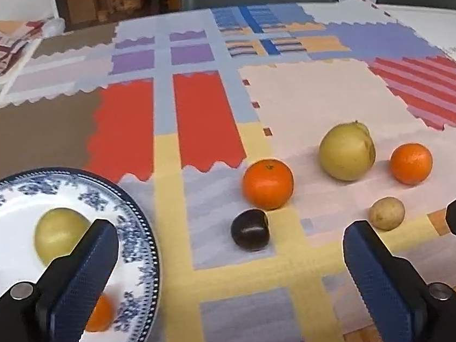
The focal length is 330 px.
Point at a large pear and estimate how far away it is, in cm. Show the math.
Location: (347, 151)
Edge pixels: (337, 124), (355, 180)
Size in the image = √((355 - 337)² + (180 - 124)²) = 59 px
True size ≈ 5.0 cm
Depth = focal length × true size / size in the image = 330 × 5.0 / 59 = 28.0 cm
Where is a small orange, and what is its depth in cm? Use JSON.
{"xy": [102, 314], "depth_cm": 17.2}
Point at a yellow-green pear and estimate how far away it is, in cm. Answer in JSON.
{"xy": [59, 233], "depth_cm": 19.3}
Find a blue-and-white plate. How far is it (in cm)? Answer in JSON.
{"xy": [127, 217], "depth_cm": 24.3}
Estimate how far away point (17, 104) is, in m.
0.393
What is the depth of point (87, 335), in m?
0.171
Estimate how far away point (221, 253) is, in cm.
23.2
